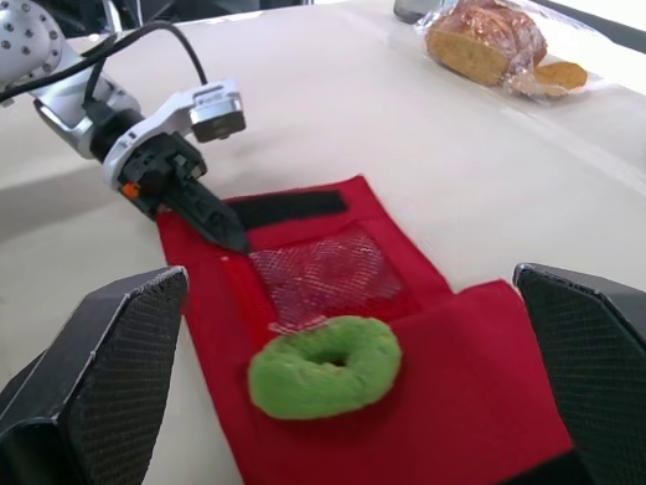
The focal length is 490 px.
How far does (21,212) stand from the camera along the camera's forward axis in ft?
1.25

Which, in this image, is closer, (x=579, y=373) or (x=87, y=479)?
(x=87, y=479)

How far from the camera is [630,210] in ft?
1.42

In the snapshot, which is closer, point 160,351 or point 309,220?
point 160,351

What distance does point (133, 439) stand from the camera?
70 millimetres

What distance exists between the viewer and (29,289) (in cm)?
32.6

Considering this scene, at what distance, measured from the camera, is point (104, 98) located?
1.194 ft

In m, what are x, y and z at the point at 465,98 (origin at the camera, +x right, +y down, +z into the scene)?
(0.168, -0.169, 0.578)

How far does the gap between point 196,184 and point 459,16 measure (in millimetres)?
429

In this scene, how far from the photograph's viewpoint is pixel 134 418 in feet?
0.23

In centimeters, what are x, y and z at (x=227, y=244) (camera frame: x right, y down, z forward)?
(-7.1, 0.2, 35.5)

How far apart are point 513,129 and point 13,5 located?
1.551 ft

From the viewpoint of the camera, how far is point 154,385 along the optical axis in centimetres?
7.9

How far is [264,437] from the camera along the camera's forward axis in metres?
0.25

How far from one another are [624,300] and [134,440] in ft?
0.25

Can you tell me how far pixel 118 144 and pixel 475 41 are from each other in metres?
0.45

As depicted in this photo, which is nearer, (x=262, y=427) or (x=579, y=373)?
(x=579, y=373)
